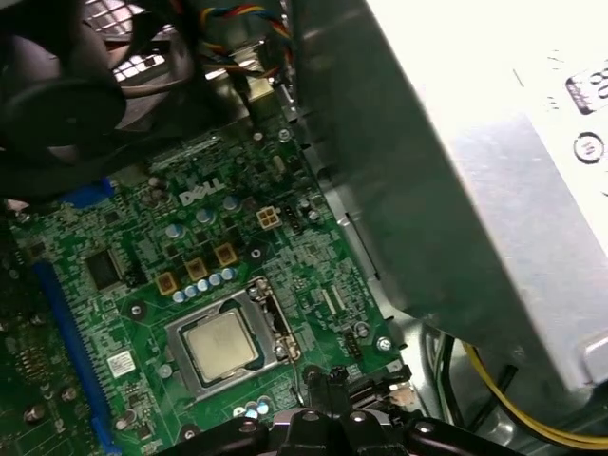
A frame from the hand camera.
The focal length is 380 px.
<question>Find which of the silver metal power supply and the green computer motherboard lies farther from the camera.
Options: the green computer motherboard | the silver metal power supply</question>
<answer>the green computer motherboard</answer>
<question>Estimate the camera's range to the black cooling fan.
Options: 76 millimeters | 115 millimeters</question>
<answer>115 millimeters</answer>
